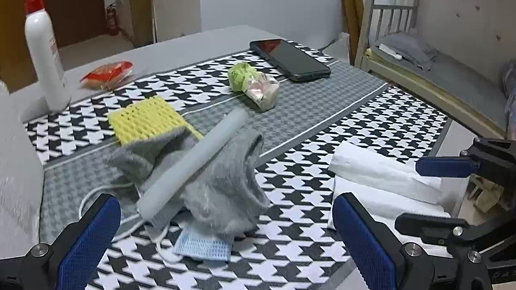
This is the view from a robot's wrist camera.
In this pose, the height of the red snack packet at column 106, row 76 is 2.8 cm.
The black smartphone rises 1.6 cm from the tabletop.
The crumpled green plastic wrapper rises 3.5 cm from the tabletop.
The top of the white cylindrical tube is 6.0 cm above the tabletop.
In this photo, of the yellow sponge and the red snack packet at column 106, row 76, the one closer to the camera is the yellow sponge.
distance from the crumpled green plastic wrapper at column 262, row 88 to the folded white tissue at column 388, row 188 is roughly 18.0 cm
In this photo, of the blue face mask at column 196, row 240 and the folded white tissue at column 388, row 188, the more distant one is the folded white tissue.
